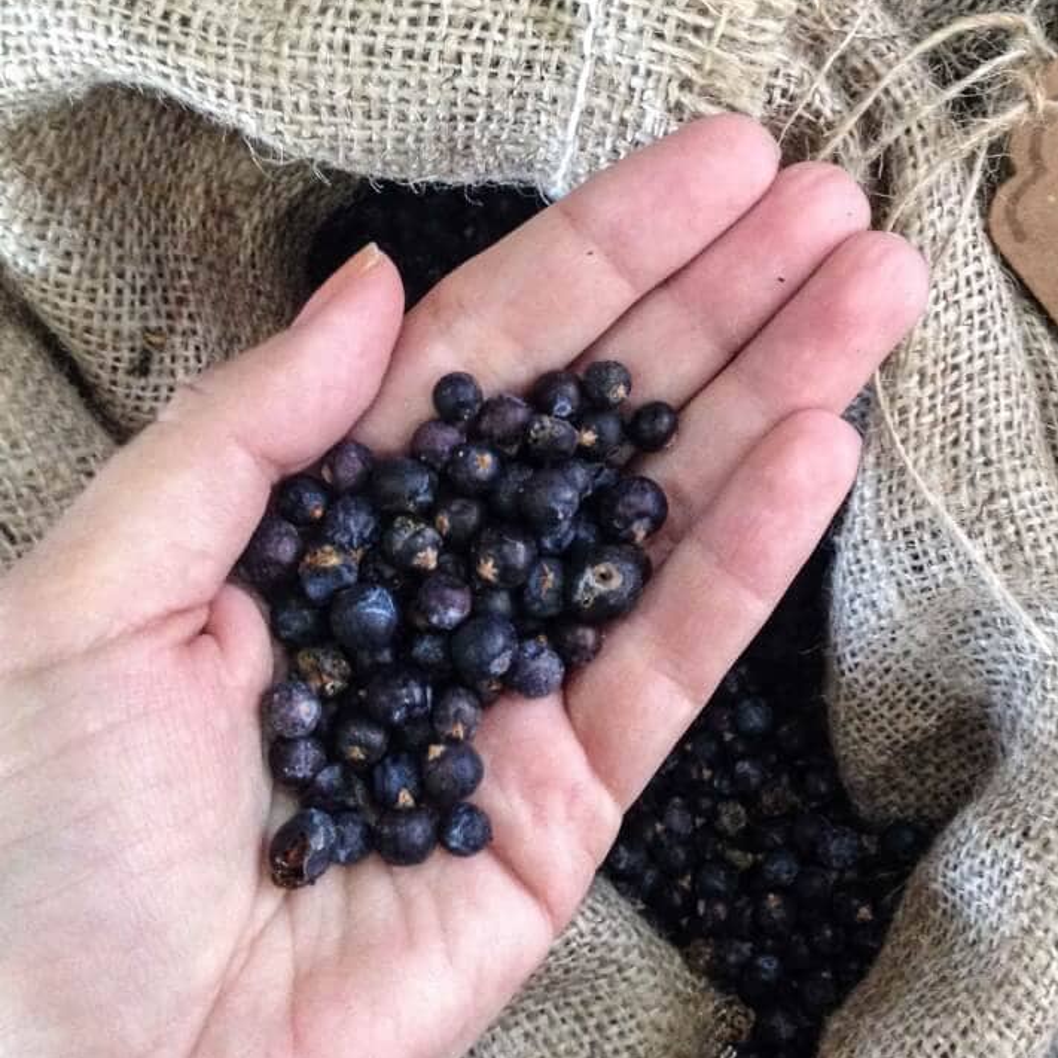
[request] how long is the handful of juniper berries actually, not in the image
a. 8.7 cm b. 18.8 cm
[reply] a.
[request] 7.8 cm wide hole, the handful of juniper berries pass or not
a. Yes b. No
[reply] a.
